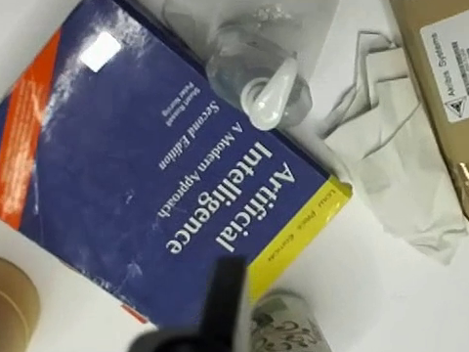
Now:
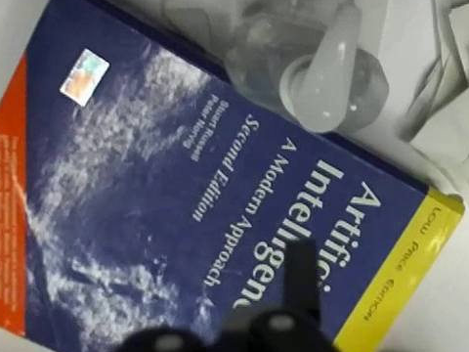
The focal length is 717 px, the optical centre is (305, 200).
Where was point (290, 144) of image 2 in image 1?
[238, 127]
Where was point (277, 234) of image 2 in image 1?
[217, 188]
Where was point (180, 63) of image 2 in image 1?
[170, 54]
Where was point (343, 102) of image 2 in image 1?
[281, 111]
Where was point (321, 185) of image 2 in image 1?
[255, 159]
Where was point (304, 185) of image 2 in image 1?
[242, 157]
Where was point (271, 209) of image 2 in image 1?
[216, 170]
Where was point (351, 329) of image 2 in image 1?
[257, 265]
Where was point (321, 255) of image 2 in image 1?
[246, 209]
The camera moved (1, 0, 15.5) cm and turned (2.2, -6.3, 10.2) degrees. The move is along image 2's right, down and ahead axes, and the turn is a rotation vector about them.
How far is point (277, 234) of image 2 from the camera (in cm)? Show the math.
In image 1: (217, 188)
Lens distortion: small
Corrected for the turn = (217, 188) rotated by (-2.2, 6.3, -10.2) degrees = (298, 224)
Parallax in x = 298 - 277 = 21 px
Pixels from centre = 298 - 305 = -7 px
Depth = (focal length * move right - pixels from centre * move ahead) / parallax = (717 * 1 - (-7) * 15.5) / 21 = (717 - (-108.5)) / 21 = 825.5 / 21 = 39.3 cm
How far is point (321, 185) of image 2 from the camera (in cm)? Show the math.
In image 1: (255, 159)
Lens distortion: small
Corrected for the turn = (255, 159) rotated by (-2.2, 6.3, -10.2) degrees = (330, 189)
Parallax in x = 330 - 321 = 9 px, too small to triangulate
Depth by eye ≈ 38.5 cm
